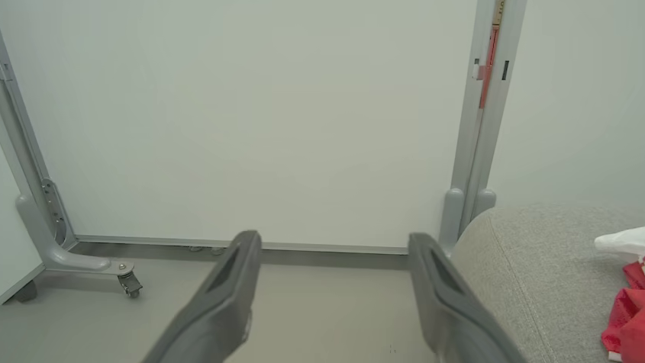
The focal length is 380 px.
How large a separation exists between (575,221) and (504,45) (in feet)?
1.311

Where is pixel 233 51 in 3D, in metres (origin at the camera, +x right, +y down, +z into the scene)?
(-0.176, -0.254, 0.753)

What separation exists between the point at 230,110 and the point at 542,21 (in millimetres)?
610

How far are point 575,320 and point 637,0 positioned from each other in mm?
642

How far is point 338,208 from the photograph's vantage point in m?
0.859

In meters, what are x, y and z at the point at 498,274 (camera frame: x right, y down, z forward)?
(0.197, 0.105, 0.411)

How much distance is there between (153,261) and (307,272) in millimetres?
427

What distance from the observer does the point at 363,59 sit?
2.418 ft

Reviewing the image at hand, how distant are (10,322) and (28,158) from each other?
14.67 inches

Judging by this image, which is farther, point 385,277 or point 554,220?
point 385,277

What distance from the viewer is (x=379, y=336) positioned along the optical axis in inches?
28.47

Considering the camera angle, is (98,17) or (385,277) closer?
(98,17)

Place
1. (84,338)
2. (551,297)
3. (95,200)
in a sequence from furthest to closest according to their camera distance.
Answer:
(95,200), (84,338), (551,297)

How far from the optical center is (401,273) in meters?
0.906

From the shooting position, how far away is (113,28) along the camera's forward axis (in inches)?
29.71

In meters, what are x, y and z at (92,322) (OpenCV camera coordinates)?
(-0.500, 0.306, 0.777)

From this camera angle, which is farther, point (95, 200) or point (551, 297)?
point (95, 200)

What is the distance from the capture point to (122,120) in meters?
0.826

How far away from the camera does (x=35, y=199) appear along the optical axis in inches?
32.83

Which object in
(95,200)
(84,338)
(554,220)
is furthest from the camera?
(95,200)

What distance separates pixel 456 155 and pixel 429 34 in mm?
246

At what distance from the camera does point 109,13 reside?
0.743m

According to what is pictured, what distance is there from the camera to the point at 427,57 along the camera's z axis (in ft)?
2.378
